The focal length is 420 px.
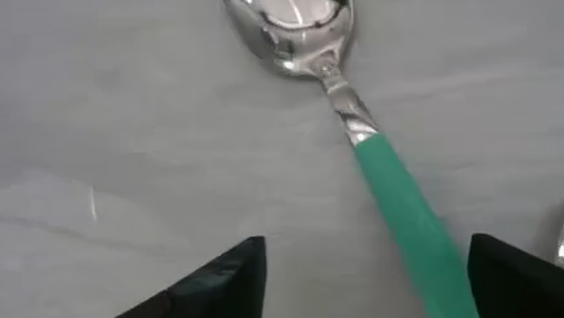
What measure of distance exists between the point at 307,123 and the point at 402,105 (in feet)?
0.098

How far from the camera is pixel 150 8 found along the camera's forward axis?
15.4 centimetres

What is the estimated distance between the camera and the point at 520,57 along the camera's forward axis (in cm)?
11.8

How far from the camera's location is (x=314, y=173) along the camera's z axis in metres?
0.131

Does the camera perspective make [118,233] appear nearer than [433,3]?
No

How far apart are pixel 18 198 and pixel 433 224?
0.146m

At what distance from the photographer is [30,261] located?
15.6 centimetres

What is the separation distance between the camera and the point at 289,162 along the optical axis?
0.438ft

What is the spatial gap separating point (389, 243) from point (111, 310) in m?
0.097

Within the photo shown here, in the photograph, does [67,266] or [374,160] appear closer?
[374,160]

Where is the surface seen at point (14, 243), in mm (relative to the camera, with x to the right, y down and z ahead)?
(-96, 31, 159)

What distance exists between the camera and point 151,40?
15.2cm

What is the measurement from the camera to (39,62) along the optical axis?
0.164 metres

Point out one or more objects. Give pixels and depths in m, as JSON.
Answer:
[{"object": "teal-handled spoon", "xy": [346, 114], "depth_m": 0.129}]

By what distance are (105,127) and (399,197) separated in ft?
0.342

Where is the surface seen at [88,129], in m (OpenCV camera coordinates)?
(-0.068, -0.010, 0.155)

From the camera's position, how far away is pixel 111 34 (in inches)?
6.18
